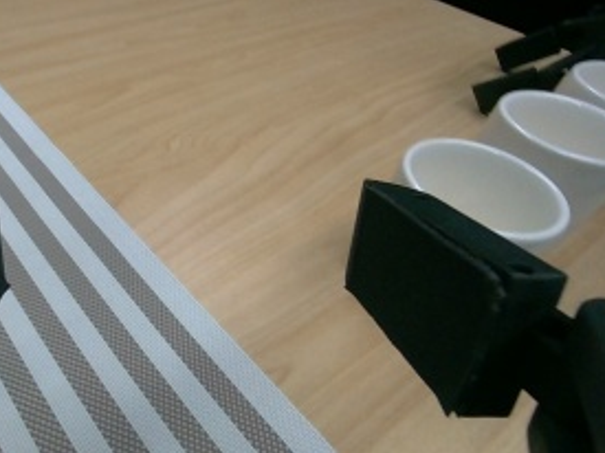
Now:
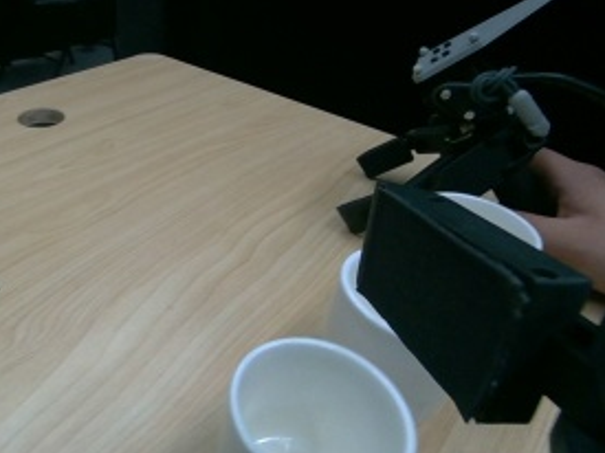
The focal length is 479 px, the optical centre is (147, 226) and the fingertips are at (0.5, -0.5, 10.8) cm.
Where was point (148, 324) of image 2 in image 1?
[288, 154]
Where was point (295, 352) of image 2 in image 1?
[454, 153]
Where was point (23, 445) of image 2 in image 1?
[185, 220]
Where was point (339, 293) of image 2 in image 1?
[496, 122]
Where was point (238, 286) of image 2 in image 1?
[370, 139]
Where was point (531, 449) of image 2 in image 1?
out of view
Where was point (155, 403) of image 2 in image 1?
[296, 209]
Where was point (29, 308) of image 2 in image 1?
[180, 129]
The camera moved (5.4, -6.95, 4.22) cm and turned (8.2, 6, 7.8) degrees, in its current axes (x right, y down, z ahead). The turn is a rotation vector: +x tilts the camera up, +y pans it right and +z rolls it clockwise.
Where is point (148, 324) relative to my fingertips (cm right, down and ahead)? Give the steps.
Match in image 1: (288, 154)
Lens distortion: small
Corrected for the turn = (288, 154) rotated by (-8.2, -6, -7.8) degrees = (228, 209)
Shift in y = 209 - 324 = -115 px
Pixels from centre = 209 - 226 = -17 px
Depth = (focal length · move down - pixels from centre · move ahead) / shift = (479 · (-6.95) - (-17) · 4.22) / (-115) = (-3329.05 - (-71.74)) / (-115) = -3257.31 / (-115) = 28.3 cm
Right of the camera = (x - centre x) · depth / focal length = (148 - 147) · 28.3 / 479 = 0.1 cm
Down from the camera = (y - centre y) · depth / focal length = (324 - 226) · 28.3 / 479 = 5.8 cm
Offset = (right, down, depth) - fingertips = (0.1, 5.8, 28.3) - (0.5, -0.5, 10.8) = (-0.4, 6.3, 17.5) cm
Is that point where the fingertips would close? no
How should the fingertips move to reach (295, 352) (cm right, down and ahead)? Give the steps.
Match in image 1: (454, 153)
Lens distortion: small
Corrected for the turn = (454, 153) rotated by (-8.2, -6, -7.8) degrees = (376, 189)
Shift in y = 189 - 352 = -163 px
Pixels from centre = 189 - 226 = -37 px
Depth = (focal length · move down - pixels from centre · move ahead) / shift = (479 · (-6.95) - (-37) · 4.22) / (-163) = (-3329.05 - (-156.14)) / (-163) = -3172.91 / (-163) = 19.5 cm
Right of the camera = (x - centre x) · depth / focal length = (295 - 147) · 19.5 / 479 = 6.0 cm
Down from the camera = (y - centre y) · depth / focal length = (352 - 226) · 19.5 / 479 = 5.1 cm
Offset = (right, down, depth) - fingertips = (6.0, 5.1, 19.5) - (0.5, -0.5, 10.8) = (5.5, 5.6, 8.7) cm
Is that point where the fingertips would close? no
